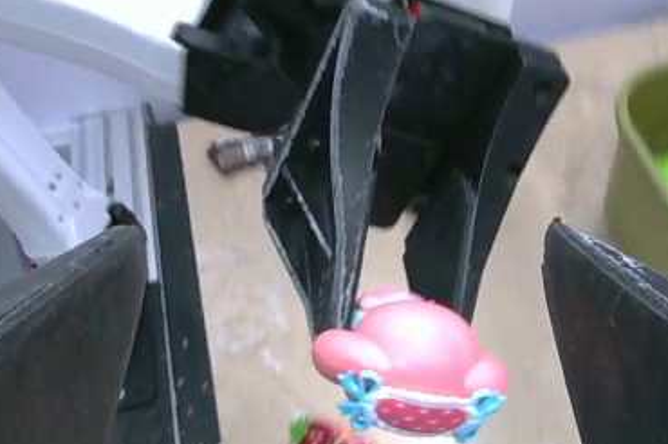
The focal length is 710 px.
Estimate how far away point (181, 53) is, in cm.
36.3
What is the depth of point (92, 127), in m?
0.872
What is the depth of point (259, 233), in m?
0.766
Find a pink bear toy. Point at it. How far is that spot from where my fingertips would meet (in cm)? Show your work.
Where the fingertips would meet: pixel (341, 235), depth: about 14.9 cm
Pink bear toy: pixel (412, 369), depth: about 19.3 cm
Ahead = object depth - fingertip depth = 19.3 - 14.9 = 4.4 cm
Right of the fingertips: about 1.9 cm
Down from the fingertips: about 4.2 cm
Distance = sqrt(ahead^2 + right^2 + down^2) = sqrt(4.4^2 + 1.9^2 + 4.2^2) = 6.4 cm
